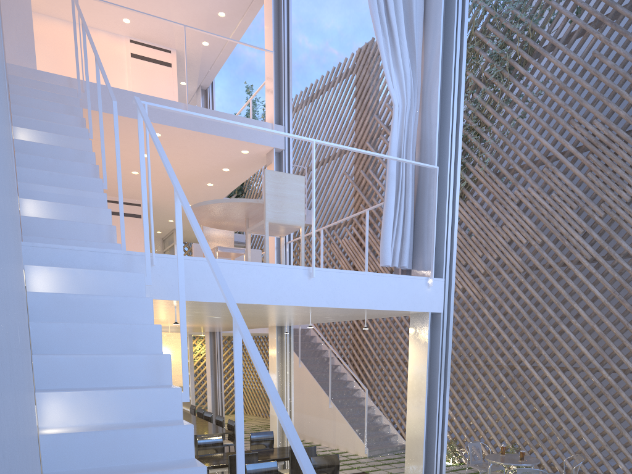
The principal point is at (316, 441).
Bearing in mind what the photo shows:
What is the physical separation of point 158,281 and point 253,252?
73.7 inches

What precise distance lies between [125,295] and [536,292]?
3.29 m

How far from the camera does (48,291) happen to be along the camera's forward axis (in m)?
1.63

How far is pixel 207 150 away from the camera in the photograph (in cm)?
395

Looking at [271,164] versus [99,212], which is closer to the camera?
[99,212]

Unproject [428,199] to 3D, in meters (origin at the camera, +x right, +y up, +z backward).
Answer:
(0.54, 1.17, -2.45)

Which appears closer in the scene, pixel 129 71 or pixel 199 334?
pixel 129 71

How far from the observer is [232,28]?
4325mm

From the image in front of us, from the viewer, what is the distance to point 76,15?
164 inches

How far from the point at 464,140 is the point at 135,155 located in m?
2.77

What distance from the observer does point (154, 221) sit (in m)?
6.18

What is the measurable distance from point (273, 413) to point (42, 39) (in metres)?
3.60

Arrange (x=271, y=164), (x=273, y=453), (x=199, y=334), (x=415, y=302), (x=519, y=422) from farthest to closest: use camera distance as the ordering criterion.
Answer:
(x=199, y=334) > (x=519, y=422) > (x=271, y=164) > (x=273, y=453) > (x=415, y=302)

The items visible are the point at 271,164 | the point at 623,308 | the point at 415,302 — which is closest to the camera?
the point at 415,302

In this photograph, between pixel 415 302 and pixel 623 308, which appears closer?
pixel 415 302

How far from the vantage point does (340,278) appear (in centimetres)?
225

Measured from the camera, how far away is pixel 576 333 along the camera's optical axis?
12.4 feet

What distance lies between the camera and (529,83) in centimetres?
526

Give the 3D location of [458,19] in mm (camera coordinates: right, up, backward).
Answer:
(654, 1931, -2325)

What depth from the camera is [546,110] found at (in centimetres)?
373

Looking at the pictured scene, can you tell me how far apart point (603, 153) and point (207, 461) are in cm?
339

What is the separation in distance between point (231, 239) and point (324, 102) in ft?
13.0

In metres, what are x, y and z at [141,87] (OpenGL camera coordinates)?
(-1.57, 3.18, -4.56)
